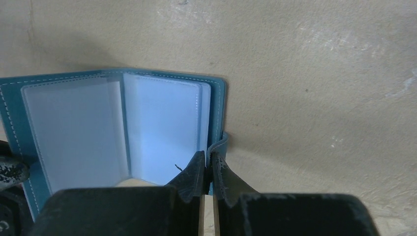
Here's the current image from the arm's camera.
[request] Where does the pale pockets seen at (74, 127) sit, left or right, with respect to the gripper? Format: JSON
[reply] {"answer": "left"}
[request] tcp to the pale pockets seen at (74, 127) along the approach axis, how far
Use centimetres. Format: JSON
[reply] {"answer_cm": 1.3}
